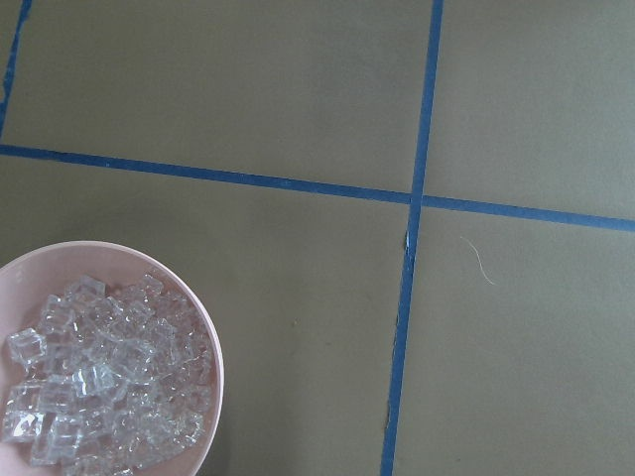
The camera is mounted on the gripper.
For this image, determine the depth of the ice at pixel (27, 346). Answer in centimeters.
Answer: 37 centimeters
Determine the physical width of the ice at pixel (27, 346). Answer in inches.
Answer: 1 inch
